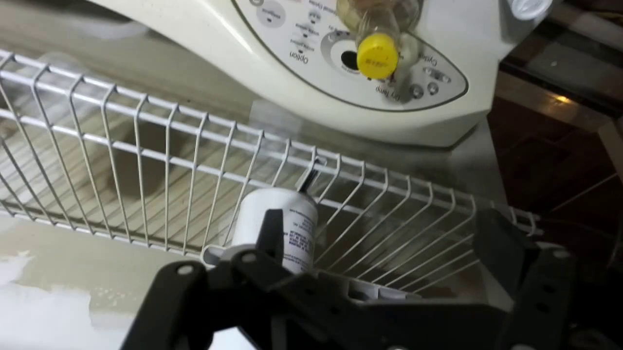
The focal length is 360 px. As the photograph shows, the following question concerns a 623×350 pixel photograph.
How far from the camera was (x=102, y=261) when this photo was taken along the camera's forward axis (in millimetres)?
519

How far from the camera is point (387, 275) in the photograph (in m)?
0.507

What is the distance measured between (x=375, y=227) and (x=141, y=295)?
0.355 m

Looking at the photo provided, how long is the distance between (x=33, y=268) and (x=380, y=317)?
1.895ft

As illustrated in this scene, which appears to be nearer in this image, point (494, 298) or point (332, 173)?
point (332, 173)

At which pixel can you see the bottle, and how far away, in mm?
(292, 214), 338 mm

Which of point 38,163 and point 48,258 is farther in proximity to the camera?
point 48,258

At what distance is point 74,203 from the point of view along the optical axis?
44.3 centimetres

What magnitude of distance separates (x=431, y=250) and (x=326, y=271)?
15.4cm

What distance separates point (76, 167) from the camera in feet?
1.226

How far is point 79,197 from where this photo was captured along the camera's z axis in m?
0.425

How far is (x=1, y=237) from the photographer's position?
49.4 cm

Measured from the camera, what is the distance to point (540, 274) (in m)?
0.098

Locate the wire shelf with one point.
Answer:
[219, 170]

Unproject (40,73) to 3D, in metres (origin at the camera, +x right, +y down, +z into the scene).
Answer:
(-0.211, -0.081, 0.275)

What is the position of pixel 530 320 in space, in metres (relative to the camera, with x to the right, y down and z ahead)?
(0.048, 0.031, 0.079)

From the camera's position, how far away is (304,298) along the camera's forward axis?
88 millimetres

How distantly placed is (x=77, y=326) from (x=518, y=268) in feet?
1.773

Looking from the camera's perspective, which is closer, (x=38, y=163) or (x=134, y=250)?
(x=38, y=163)
